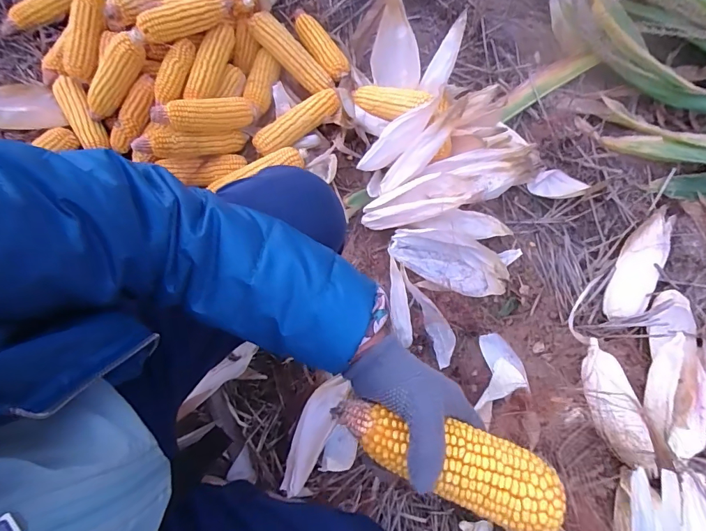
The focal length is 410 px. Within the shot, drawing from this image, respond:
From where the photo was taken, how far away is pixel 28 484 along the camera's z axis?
167 mm

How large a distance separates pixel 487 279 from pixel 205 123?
59.5cm

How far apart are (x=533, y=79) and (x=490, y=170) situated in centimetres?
23.5

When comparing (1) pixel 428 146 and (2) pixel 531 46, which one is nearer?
(1) pixel 428 146

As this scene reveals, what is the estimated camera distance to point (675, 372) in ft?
2.084

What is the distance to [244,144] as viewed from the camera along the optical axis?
84.4 centimetres

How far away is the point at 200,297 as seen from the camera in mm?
303

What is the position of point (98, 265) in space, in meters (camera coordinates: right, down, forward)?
(-0.151, 0.000, 0.243)

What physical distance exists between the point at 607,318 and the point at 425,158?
0.422 m

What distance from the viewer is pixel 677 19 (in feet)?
2.406

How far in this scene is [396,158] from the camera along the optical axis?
76.5 centimetres

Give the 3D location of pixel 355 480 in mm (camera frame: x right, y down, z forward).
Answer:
(4, 339, 647)

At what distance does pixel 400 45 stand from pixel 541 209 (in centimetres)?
42.3

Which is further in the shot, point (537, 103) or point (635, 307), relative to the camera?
point (537, 103)

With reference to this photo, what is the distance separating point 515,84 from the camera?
32.60 inches

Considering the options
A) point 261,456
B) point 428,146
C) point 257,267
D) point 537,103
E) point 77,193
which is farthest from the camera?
point 537,103

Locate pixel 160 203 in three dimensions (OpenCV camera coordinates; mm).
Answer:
(-133, -43, 282)

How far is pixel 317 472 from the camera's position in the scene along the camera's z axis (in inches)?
25.77

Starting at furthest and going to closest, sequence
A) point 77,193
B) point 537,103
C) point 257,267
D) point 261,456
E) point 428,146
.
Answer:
point 537,103, point 428,146, point 261,456, point 257,267, point 77,193

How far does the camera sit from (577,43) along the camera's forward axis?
2.700 feet

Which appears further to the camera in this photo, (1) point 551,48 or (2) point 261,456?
(1) point 551,48

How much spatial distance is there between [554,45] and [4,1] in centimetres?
120.3

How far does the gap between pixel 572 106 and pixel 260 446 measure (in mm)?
841
